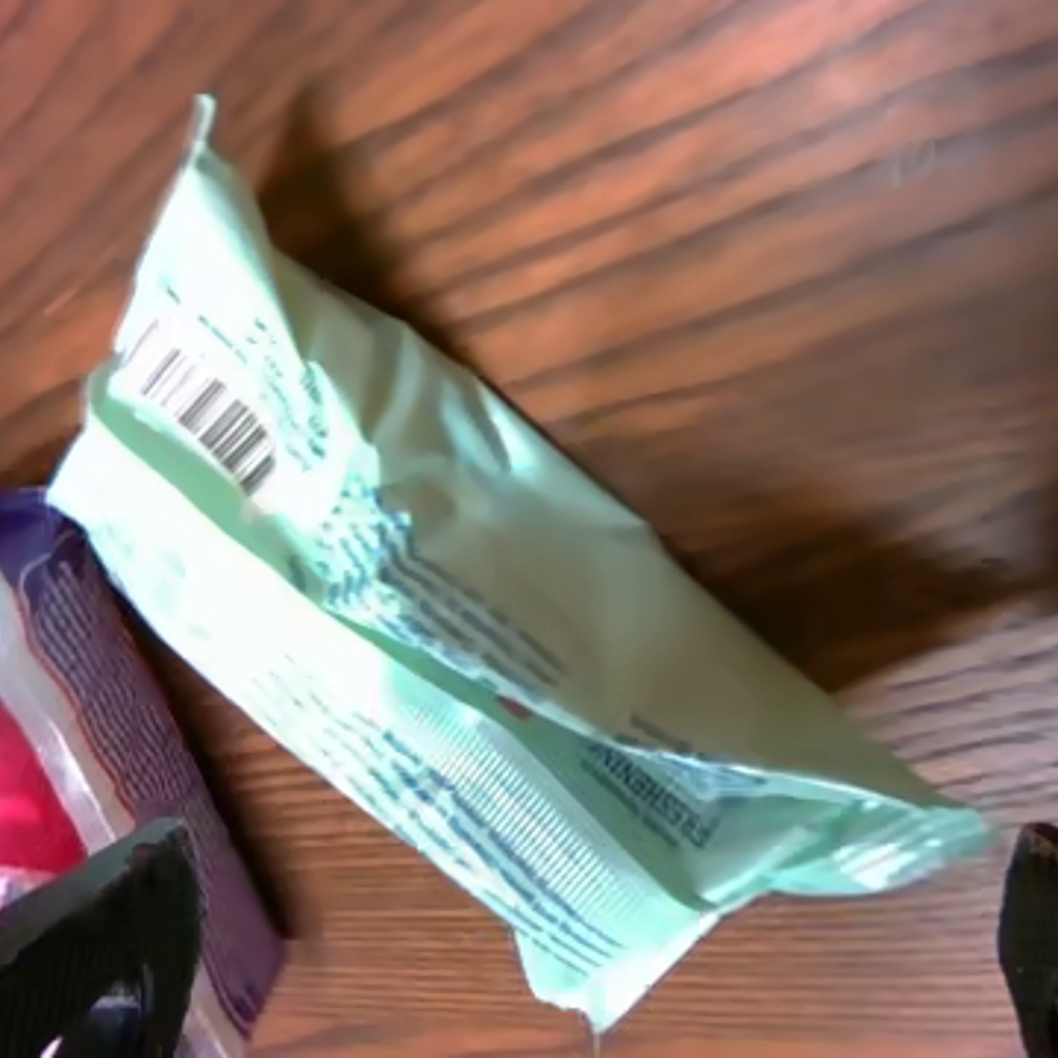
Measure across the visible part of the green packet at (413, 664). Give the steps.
Physical span ≈ 5.2 cm
Opposite edges: (317, 768), (587, 477)
Span in pixels = √((587 - 317)² + (768 - 477)²) = 397 px
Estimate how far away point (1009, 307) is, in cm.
10.1
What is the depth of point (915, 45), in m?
0.094
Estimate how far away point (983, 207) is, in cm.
9.8
